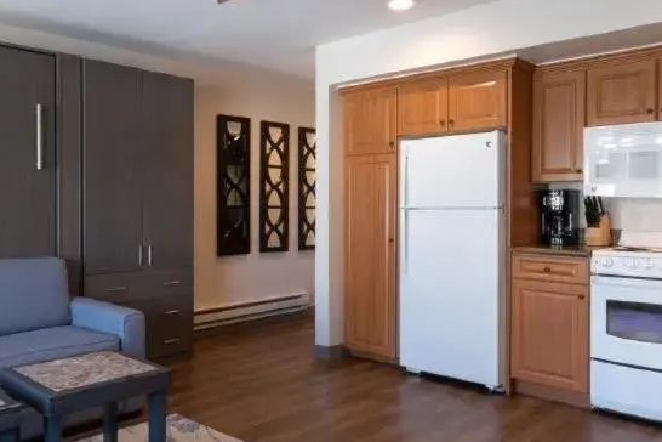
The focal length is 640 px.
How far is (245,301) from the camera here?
20.4 ft

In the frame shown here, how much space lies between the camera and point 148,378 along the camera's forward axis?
251 cm

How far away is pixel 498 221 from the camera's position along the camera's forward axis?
4.16 meters

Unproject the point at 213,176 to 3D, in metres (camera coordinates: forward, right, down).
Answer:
(6.00, -1.11, -0.40)

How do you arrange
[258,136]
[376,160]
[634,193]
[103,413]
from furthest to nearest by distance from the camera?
[258,136] → [376,160] → [634,193] → [103,413]

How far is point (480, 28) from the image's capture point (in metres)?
4.21

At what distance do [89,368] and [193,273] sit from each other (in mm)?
2476

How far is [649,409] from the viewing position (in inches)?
142

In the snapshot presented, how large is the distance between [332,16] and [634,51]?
6.02 feet

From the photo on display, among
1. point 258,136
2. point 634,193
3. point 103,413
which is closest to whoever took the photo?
point 103,413

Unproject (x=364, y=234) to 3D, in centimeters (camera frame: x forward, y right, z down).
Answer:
(493, 24, 12)

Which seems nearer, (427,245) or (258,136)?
(427,245)

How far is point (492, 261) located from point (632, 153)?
1.00 metres

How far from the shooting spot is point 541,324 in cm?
407

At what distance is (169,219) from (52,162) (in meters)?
0.99

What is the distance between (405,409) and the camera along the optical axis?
3791 millimetres

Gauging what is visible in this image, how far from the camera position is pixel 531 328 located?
13.5 ft

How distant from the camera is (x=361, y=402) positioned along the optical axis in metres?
3.89

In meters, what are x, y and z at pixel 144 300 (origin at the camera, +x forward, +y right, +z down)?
(4.66, -1.40, 0.60)

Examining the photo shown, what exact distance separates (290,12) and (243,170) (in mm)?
2252

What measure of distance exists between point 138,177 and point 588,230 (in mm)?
3112

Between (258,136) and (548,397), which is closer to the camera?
(548,397)

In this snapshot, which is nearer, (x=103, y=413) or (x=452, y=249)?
(x=103, y=413)
